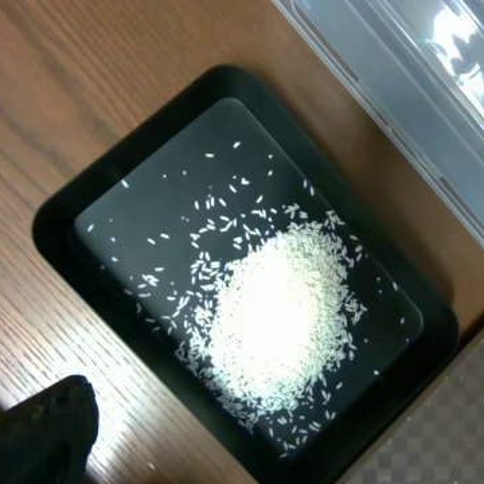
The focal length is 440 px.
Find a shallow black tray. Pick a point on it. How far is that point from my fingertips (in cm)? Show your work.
Where the fingertips would meet: pixel (284, 397), depth ≈ 9.5 cm
Shallow black tray: pixel (225, 112), depth ≈ 33.7 cm
Forward = object depth - fingertip depth = 33.7 - 9.5 = 24.2 cm
Right of the fingertips ≈ -4.8 cm
Down from the fingertips ≈ -13.5 cm
Total distance = sqrt(forward^2 + right^2 + down^2) = sqrt(24.2^2 + (-4.8)^2 + (-13.5)^2) = 28.1 cm
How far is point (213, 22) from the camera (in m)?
0.341
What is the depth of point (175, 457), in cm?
32.9
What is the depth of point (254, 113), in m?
0.339
